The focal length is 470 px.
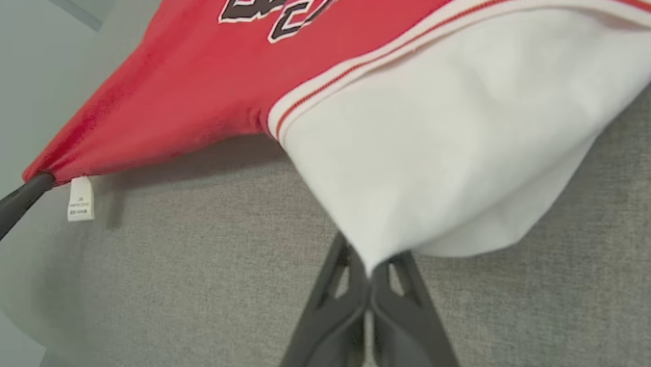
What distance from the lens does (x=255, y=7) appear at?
11.10 inches

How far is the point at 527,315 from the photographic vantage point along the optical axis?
0.435 ft

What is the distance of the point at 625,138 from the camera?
0.126m

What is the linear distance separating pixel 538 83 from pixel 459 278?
0.065m

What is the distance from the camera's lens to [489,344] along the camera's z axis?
0.454 ft

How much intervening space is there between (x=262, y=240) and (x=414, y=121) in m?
0.117

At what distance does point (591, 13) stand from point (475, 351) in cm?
10.2

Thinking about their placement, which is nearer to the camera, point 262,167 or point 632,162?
point 632,162

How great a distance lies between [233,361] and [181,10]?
0.847 feet

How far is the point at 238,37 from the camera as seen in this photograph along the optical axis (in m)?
0.279

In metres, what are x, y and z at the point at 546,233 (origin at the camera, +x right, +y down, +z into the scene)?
(0.065, 0.015, 0.134)

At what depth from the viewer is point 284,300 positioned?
0.670 ft

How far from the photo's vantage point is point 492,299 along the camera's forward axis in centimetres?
14.1

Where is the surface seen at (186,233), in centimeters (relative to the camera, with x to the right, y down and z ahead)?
(-7.8, 2.9, 27.2)

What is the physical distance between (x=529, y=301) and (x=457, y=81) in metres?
0.066

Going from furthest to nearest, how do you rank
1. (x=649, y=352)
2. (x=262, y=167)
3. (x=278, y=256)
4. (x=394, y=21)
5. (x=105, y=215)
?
(x=105, y=215) → (x=262, y=167) → (x=278, y=256) → (x=394, y=21) → (x=649, y=352)

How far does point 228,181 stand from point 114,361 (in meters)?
0.149

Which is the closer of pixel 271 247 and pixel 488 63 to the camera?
pixel 488 63

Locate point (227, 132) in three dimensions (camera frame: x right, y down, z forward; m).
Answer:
(-0.048, -0.025, 0.238)

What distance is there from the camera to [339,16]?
0.678ft

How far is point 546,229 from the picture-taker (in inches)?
5.28

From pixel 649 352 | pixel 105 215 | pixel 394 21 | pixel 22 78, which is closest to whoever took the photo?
pixel 649 352

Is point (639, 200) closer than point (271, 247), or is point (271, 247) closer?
point (639, 200)
